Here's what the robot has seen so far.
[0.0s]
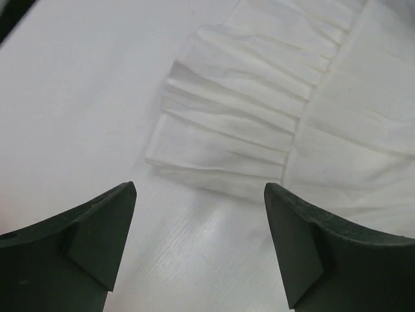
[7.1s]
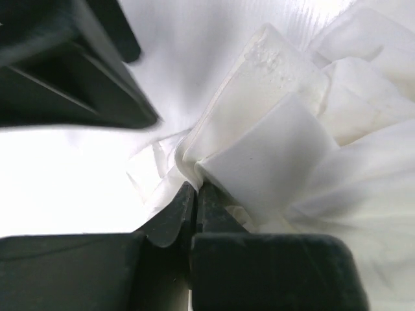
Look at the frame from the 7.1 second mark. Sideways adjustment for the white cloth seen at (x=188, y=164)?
0.6 centimeters to the left
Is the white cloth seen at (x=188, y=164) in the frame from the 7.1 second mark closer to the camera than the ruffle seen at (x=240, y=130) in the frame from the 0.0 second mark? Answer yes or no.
yes
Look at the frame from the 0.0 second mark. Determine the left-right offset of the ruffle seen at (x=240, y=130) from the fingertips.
4.2 centimeters to the right
